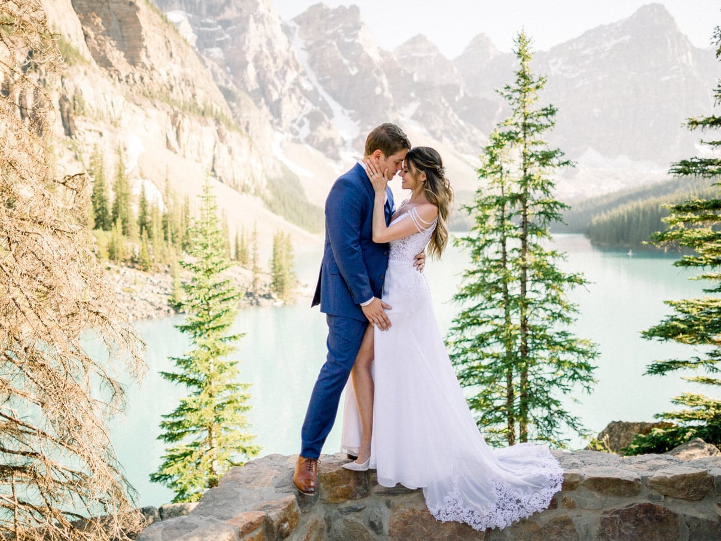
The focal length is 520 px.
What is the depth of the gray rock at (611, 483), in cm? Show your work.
Edge pixels: (582, 477), (640, 485)
Actual span ≈ 38.3 cm
Span in the image = √((640 - 582)² + (485 - 477)²) = 59 px
Depth = focal length × actual span / span in the image = 520 × 38.3 / 59 = 337.6 cm
